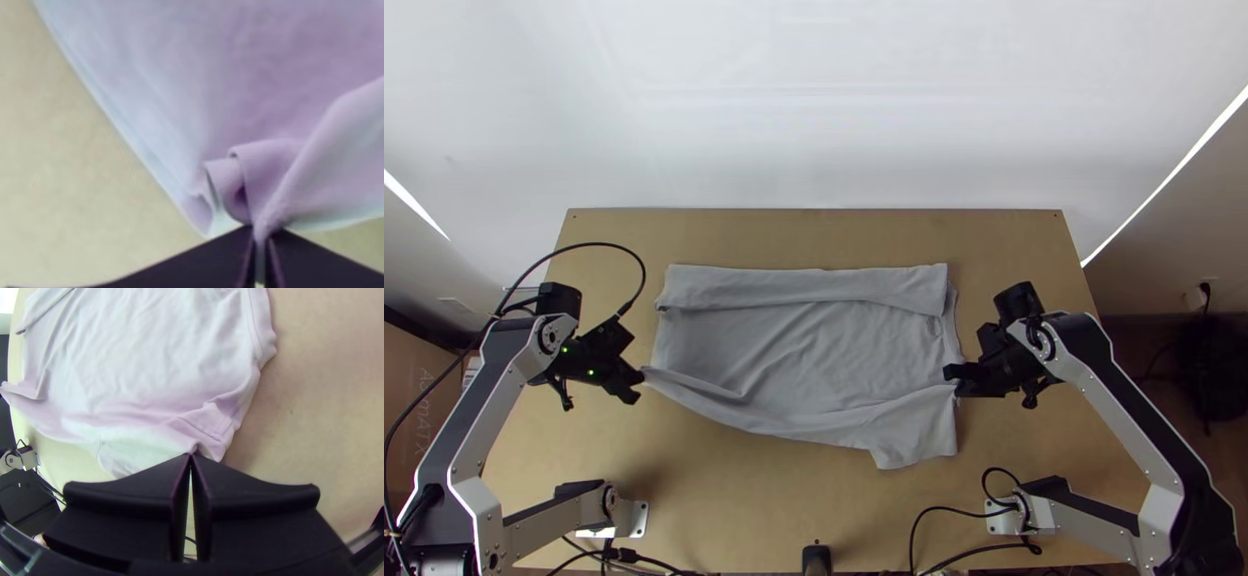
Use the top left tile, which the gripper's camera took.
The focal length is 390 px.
Q1. At what distance from the camera does point column 72, row 110 appear?
A1. 191 millimetres

Q2. So how far away from us is point column 114, row 217 in this picture?
A2. 188 millimetres

Q3. Is point column 249, row 75 less than 100 millimetres away from where the picture was taken?
A3. nope

Q4. Are the camera and point column 231, row 13 less than 300 millimetres apart?
A4. yep

Q5. Estimate how far from the lens point column 164, row 12 is.
A5. 191 millimetres

Q6. In this picture, how far from the camera is point column 288, row 103?
A6. 188 millimetres

Q7. Tell me the distance from the camera to point column 130, row 205.
A7. 188 millimetres

